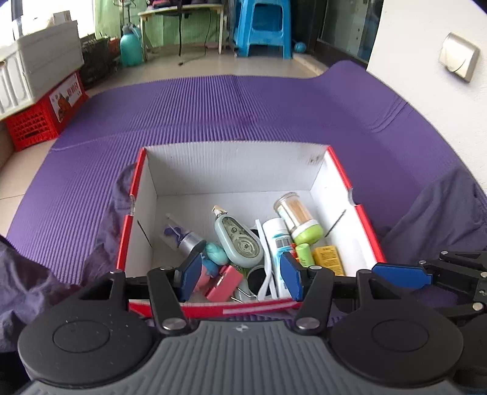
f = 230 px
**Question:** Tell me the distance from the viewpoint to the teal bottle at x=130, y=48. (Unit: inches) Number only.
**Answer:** 38.4

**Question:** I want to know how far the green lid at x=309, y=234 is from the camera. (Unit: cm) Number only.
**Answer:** 30.4

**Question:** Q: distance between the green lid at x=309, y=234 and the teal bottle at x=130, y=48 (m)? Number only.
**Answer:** 1.362

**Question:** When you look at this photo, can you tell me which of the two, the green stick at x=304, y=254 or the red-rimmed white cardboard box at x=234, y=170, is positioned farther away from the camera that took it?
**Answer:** red-rimmed white cardboard box

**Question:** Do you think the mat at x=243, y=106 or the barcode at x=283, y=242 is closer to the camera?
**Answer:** barcode

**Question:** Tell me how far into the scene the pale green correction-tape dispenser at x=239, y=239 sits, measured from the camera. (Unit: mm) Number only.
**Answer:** 297

